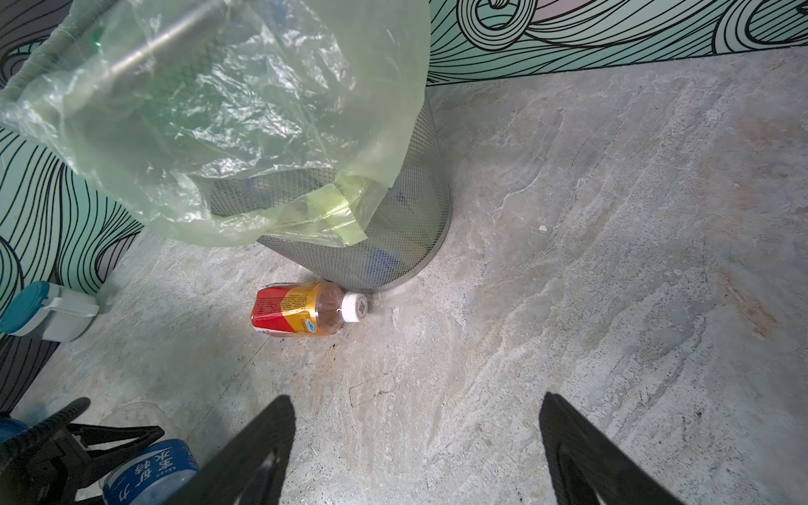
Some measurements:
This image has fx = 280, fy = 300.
- As the frame is displayed, does the red-orange labelled bottle sit down or up from the bin at (407,228)?
- Down
- With the gripper held still, would the red-orange labelled bottle need to move right to line up with it?
- Yes
